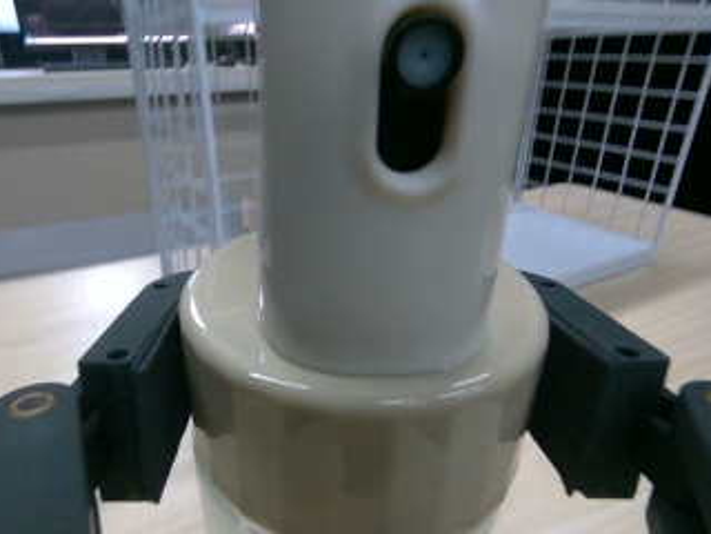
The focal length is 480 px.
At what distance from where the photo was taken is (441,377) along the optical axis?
6.6 centimetres

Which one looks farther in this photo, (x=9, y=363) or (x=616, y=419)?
(x=9, y=363)

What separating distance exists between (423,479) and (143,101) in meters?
0.315

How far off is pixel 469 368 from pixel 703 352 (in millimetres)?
327

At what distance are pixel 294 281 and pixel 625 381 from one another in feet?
0.162

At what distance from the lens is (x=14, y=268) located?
5.794 feet

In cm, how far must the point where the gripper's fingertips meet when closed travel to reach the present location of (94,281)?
34.1

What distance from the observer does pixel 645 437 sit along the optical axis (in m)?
0.073

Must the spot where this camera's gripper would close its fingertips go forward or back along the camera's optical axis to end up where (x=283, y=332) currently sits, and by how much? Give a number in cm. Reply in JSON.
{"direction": "back", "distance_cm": 4.6}

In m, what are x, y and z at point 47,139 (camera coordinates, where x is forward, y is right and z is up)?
(1.234, -0.843, 0.351)

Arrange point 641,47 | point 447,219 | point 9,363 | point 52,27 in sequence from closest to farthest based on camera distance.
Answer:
1. point 447,219
2. point 9,363
3. point 641,47
4. point 52,27

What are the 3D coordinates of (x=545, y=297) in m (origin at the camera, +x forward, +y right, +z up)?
(0.093, 0.035, -0.006)

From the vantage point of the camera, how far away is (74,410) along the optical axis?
0.060 m

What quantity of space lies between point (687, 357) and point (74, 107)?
143.4cm

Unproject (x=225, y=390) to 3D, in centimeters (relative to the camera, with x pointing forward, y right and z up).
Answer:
(6.7, -1.8, -1.7)

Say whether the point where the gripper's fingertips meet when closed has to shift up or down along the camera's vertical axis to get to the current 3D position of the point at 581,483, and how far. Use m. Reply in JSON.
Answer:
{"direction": "down", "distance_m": 0.027}

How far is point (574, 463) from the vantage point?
0.079 m

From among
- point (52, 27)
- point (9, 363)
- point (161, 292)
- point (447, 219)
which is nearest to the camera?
point (447, 219)

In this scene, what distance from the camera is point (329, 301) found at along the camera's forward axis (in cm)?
6.2

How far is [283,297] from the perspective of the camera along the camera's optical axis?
0.065m

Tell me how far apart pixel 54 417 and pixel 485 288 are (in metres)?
0.060

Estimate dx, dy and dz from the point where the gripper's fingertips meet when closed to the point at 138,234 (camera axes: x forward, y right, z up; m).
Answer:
(2.019, -1.001, 0.155)

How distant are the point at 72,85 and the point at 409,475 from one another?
1477 millimetres

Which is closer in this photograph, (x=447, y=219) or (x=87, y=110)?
(x=447, y=219)

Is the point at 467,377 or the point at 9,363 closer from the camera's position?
the point at 467,377

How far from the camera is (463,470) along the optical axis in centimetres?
6.9

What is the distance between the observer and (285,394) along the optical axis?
0.062 metres
